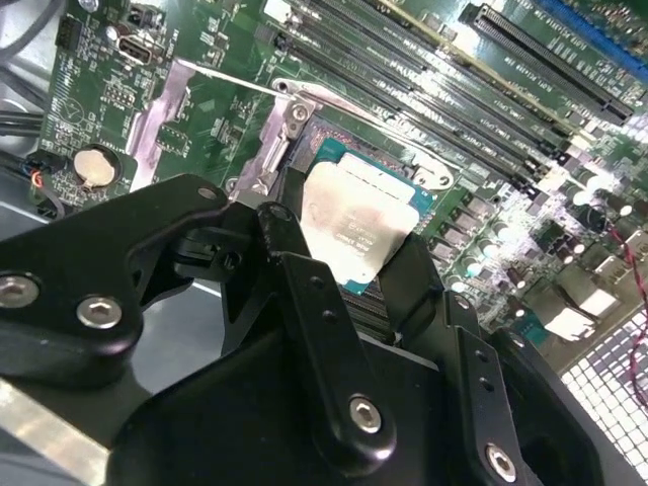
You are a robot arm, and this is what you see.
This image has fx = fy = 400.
I want to know how far the spot at [361, 126] is from the camera.
=> approximately 0.194 m
What is the depth value of the spot at [352, 105]?
=> approximately 0.189 m
Which is farther from the spot the photo was taken from, the spot at [441, 240] or the spot at [495, 427]?
=> the spot at [441, 240]
